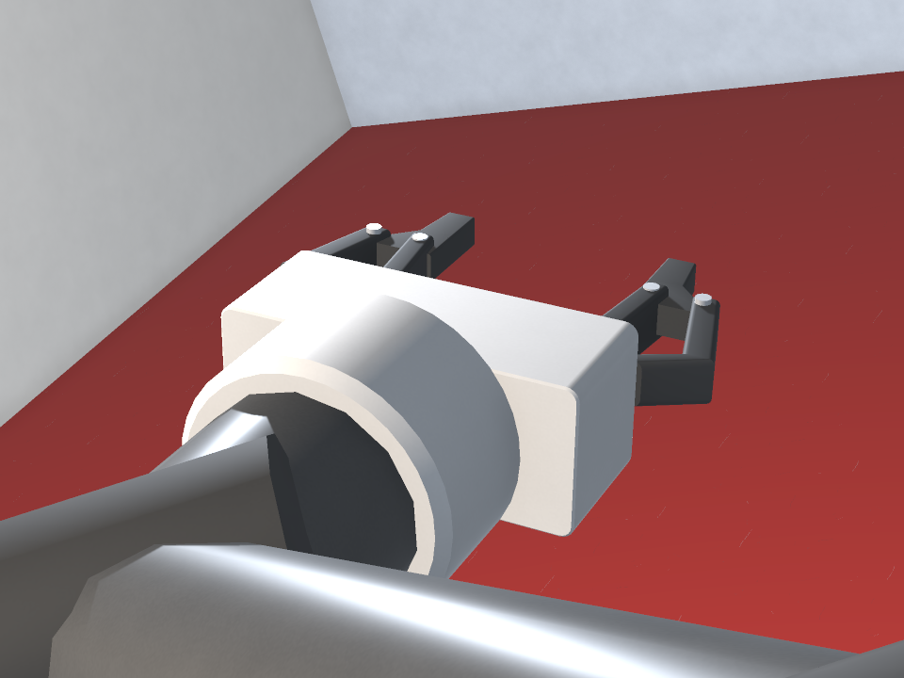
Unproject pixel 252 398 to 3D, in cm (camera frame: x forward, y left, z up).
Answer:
(44.8, 4.5, -1.4)

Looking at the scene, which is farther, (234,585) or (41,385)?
(41,385)

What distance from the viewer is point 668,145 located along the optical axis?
11.521 feet

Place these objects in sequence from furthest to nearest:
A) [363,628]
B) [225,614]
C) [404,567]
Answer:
1. [404,567]
2. [225,614]
3. [363,628]

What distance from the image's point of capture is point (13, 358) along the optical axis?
3.27 m

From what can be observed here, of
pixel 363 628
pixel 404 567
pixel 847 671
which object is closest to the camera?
pixel 847 671

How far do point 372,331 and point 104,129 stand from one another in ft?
10.16

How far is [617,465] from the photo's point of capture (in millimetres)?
502

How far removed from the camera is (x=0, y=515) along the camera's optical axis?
293.7 centimetres

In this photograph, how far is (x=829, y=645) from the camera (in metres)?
2.08

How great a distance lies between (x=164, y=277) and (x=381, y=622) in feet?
11.00

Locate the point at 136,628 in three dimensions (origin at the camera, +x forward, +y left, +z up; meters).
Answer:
(0.344, 0.055, -0.050)

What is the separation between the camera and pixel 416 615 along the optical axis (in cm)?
28.8

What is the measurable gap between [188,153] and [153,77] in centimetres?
16.0

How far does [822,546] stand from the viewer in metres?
2.24

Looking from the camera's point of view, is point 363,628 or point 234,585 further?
point 234,585

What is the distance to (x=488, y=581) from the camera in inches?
93.78

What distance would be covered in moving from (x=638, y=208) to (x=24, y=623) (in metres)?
2.96

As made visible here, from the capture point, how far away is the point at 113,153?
137.50 inches

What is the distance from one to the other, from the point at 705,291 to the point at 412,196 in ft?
2.86

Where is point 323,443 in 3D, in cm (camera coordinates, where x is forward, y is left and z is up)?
(43.1, 2.8, -2.3)

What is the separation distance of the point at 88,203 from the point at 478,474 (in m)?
3.06

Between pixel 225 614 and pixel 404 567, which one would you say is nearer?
pixel 225 614
